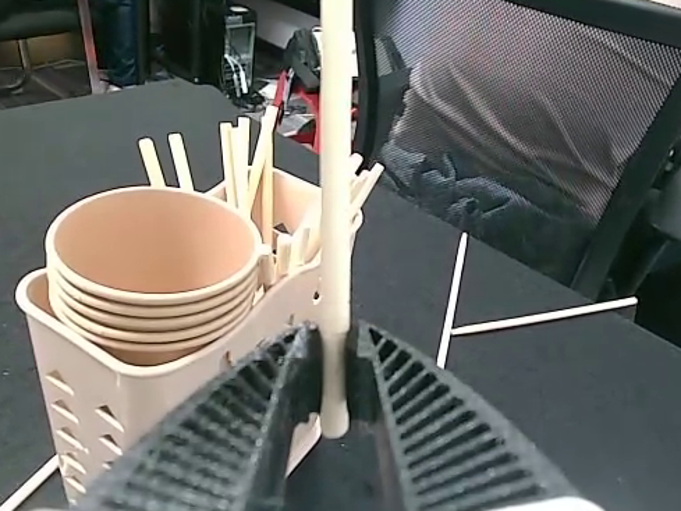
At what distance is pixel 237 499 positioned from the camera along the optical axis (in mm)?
87

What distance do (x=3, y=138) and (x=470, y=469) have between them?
0.661 m

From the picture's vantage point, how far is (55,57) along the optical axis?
2.536m

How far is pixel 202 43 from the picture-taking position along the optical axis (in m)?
2.431

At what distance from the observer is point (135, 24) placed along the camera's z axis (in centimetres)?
225.1

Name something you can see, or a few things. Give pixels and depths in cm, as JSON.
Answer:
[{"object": "long wooden chopstick", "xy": [337, 109], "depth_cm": 12.2}, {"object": "beige basket", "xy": [50, 359], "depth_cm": 24.0}]

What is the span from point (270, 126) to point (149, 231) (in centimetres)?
9.1

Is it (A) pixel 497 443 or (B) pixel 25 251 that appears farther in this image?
(B) pixel 25 251

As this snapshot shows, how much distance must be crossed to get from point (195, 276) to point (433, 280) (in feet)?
0.988

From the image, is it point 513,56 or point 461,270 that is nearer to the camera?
point 461,270

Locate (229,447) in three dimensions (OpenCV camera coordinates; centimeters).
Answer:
(-1.6, 2.9, 9.7)

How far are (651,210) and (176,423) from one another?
0.955 metres

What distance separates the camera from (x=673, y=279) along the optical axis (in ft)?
3.746

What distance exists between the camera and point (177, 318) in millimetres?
213

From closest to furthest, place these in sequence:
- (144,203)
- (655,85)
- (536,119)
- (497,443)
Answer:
1. (497,443)
2. (144,203)
3. (655,85)
4. (536,119)

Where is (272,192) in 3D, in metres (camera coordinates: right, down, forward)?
(-0.036, -0.033, 0.330)

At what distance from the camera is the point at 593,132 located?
76.4cm

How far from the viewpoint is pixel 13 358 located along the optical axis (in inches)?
16.32
